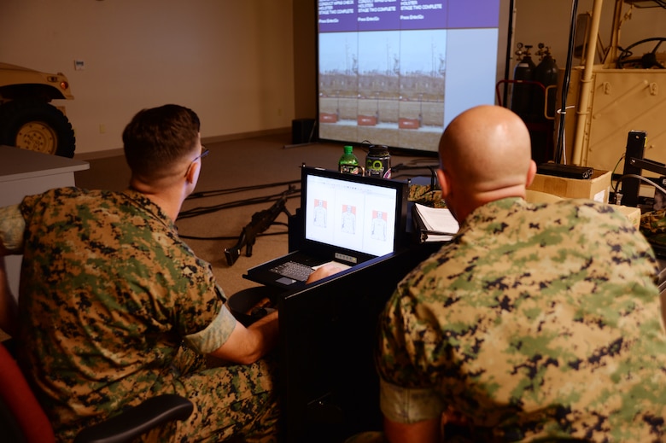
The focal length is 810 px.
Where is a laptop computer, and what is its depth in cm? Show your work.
Pixel: (340, 225)
Opposite edges: (251, 280), (406, 183)
Span in pixels = √((406 − 251)² + (280 − 183)²) = 183 px
Actual span ≈ 60.6 cm
Distance from the camera = focal length × actual span ÷ span in pixels = 810 × 60.6 ÷ 183 = 268.2 cm
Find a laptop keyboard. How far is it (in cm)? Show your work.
Pixel: (294, 271)
Opposite edges: (271, 268), (312, 272)
Span in pixels = √((312 − 271)² + (272 − 268)²) = 41 px
Actual span ≈ 13.9 cm
Distance from the camera = focal length × actual span ÷ span in pixels = 810 × 13.9 ÷ 41 = 274.6 cm
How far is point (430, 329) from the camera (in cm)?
172.9
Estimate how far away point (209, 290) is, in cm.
205.6
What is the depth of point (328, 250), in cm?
278.0
